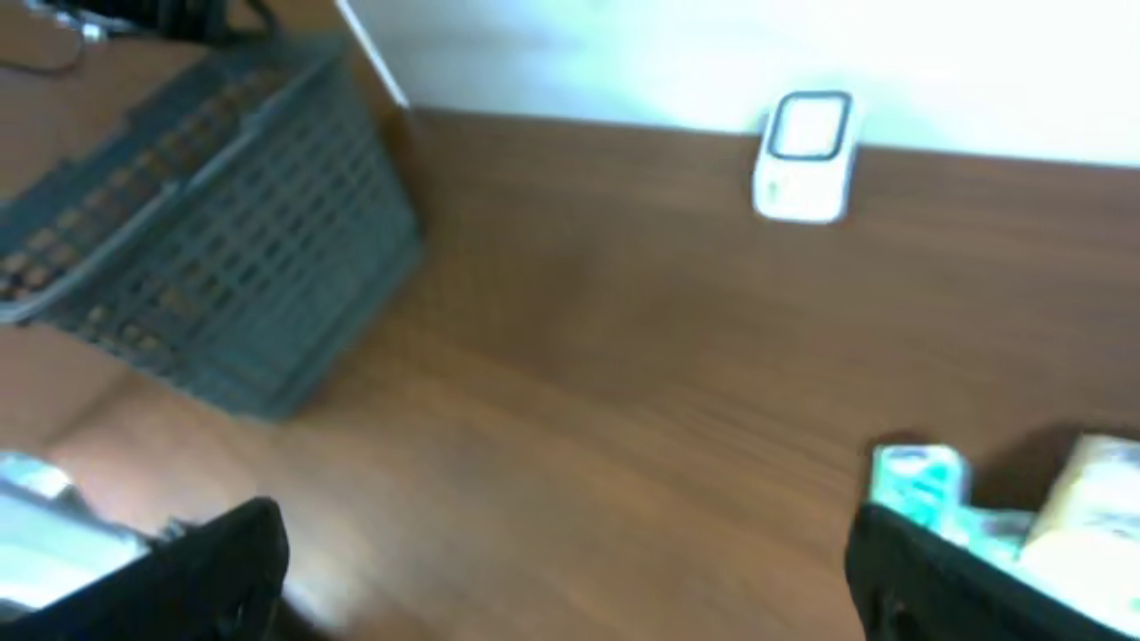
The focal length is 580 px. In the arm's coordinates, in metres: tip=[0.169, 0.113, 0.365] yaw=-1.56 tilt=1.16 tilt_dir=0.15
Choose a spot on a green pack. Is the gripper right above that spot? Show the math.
Green pack: pixel (918, 485)
Spot straight below the gripper: below the picture
Offset right in the picture ≈ 0.146 m
Offset up in the picture ≈ 0.140 m
Picture right, in the arm's axes = (cos(yaw), sin(yaw)) = (cos(-1.56), sin(-1.56)) = (0.011, -1.000)
Picture up, in the arm's axes = (-sin(yaw), cos(yaw)) = (1.000, 0.011)
Move = offset right × picture right + offset up × picture up = 0.146 × (0.011, -1.000) + 0.140 × (1.000, 0.011) = (0.142, -0.144) m
Goal = tip + move = (0.169, 0.113) + (0.142, -0.144) = (0.311, -0.031) m
Distance to move = √(0.142² + (-0.144)²) = 0.202 m
Lined up (within 0.02 m)? 0.202 ≥ 0.02, so no
